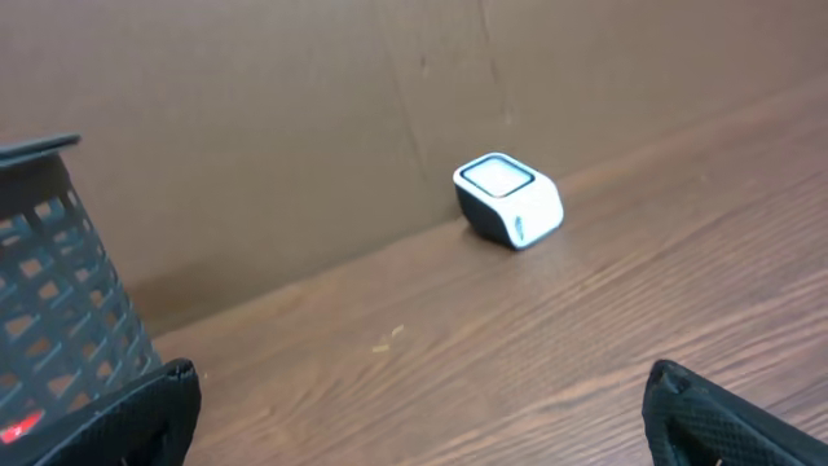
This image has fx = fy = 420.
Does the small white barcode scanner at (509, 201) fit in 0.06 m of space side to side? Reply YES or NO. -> NO.
